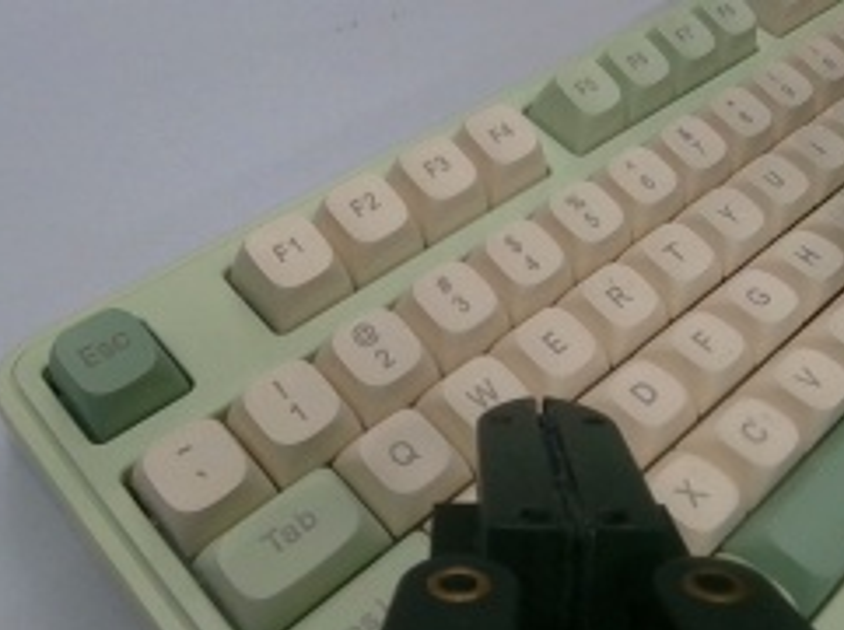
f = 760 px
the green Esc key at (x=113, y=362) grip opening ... 1.9 centimeters
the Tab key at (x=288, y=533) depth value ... 12.1 centimeters
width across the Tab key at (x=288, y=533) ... 1.7 centimeters
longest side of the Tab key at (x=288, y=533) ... 2.6 centimeters
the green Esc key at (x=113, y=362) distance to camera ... 12.9 centimeters
